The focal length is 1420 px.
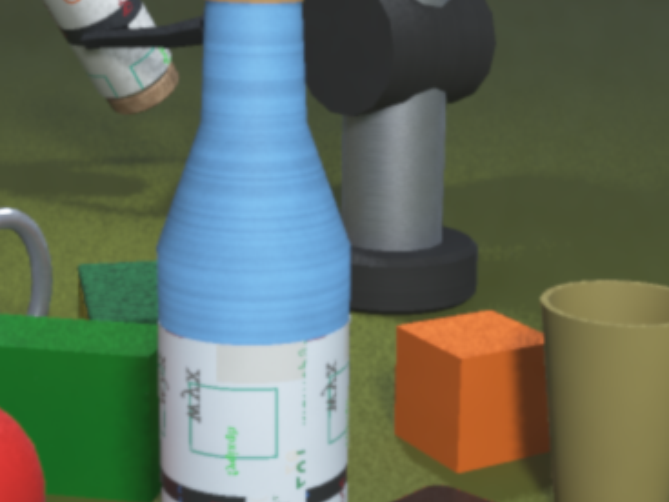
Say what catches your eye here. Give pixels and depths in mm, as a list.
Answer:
- jar [95, 4]: 1034 mm
- cup [617, 399]: 539 mm
- block [73, 397]: 586 mm
- cube [471, 390]: 614 mm

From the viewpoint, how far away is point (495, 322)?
658 millimetres

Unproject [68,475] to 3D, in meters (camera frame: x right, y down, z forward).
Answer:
(-0.109, 0.093, 0.595)

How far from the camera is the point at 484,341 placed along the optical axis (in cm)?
63.1

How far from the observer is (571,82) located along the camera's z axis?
1.897m

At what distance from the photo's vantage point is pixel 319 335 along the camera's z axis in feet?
1.417

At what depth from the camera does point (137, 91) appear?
1.079 metres

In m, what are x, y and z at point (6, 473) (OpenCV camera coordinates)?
(-0.109, 0.074, 0.481)

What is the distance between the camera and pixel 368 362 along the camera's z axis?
76.5cm

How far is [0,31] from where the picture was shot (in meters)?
2.367

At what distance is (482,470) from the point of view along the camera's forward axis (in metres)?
0.624
